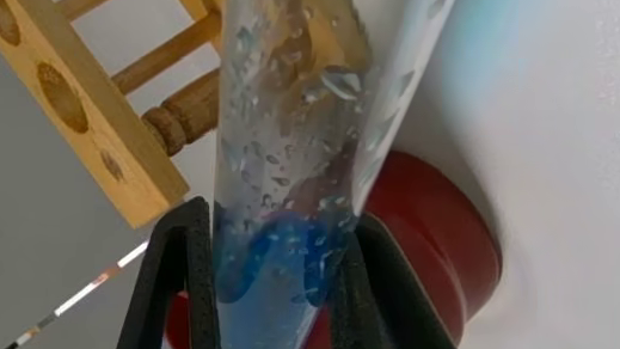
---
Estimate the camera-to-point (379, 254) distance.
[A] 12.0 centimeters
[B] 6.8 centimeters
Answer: [A]
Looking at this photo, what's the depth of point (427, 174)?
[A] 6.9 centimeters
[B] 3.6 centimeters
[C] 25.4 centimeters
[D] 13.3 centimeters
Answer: [C]
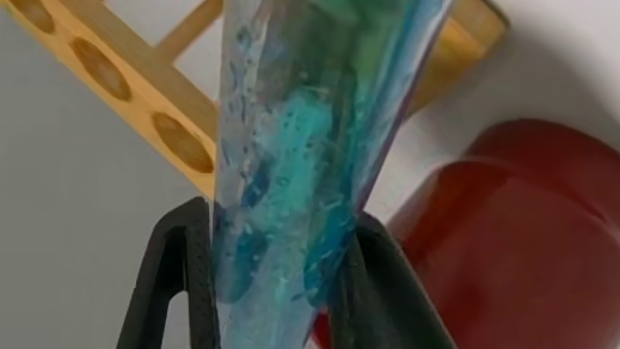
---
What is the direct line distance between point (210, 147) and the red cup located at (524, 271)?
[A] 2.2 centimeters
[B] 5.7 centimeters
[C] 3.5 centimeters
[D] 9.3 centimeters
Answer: [D]
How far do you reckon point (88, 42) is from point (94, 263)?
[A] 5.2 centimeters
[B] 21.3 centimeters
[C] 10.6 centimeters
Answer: [B]
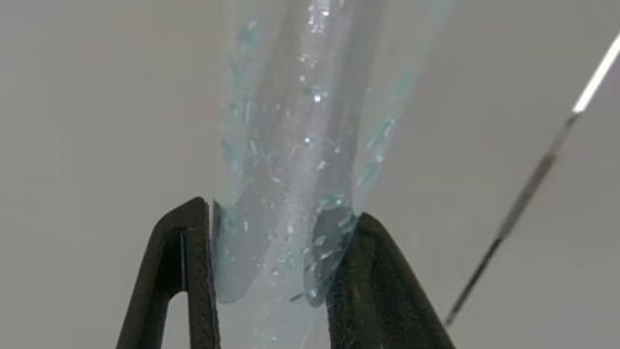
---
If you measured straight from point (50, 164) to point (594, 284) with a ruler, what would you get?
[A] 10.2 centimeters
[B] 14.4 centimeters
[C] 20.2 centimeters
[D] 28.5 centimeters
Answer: [D]
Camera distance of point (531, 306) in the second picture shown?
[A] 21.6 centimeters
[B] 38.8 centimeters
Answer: [A]
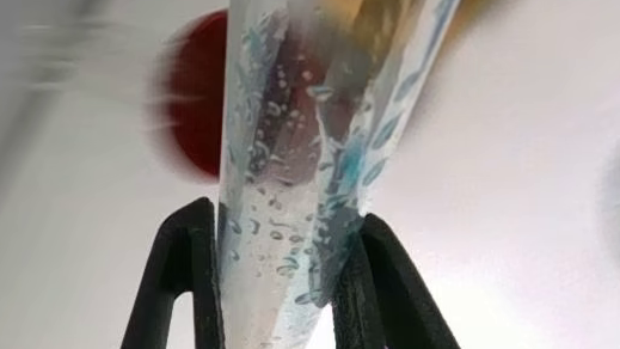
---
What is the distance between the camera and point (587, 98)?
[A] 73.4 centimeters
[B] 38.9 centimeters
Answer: [B]
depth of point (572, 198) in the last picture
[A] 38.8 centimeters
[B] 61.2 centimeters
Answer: [A]
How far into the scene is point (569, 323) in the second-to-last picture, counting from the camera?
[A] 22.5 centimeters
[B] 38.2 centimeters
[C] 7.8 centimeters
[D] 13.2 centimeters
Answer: [B]
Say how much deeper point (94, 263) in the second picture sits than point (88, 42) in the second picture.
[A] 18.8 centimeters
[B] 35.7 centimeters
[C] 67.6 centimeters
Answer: [A]
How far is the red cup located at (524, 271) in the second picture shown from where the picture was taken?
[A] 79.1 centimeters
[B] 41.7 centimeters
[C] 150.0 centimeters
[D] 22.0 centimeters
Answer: [D]
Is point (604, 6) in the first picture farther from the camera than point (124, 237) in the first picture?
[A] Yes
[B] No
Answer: [B]
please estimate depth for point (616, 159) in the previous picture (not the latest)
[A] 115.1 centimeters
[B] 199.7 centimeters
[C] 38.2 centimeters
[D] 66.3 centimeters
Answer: [C]
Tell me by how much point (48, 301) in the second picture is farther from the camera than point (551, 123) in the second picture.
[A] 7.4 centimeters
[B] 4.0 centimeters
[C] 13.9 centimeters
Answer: [C]
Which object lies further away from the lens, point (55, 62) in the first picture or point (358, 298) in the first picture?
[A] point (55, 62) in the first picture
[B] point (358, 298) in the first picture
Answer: [A]
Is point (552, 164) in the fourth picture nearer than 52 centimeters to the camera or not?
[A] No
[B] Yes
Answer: [B]
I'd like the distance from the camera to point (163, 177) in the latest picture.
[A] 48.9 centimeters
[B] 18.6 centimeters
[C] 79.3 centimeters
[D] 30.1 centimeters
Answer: [A]
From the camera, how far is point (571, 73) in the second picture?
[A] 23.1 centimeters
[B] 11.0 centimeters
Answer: [A]
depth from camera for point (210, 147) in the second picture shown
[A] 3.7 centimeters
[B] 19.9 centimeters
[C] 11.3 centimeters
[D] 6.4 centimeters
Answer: [B]
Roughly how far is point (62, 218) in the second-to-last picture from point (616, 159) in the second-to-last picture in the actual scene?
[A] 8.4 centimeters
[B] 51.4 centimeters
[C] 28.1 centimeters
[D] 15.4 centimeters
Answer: [C]
